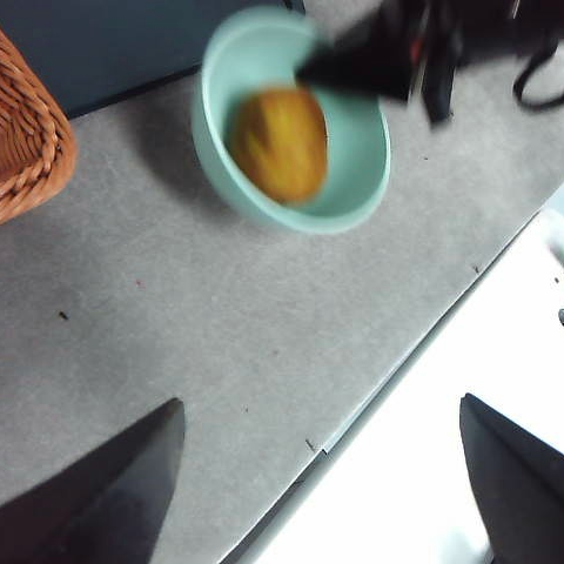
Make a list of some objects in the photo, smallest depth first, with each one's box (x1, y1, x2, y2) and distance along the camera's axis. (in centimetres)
1. orange fruit: [229, 87, 328, 203]; 31.6 cm
2. mint green bowl: [192, 7, 390, 234]; 32.5 cm

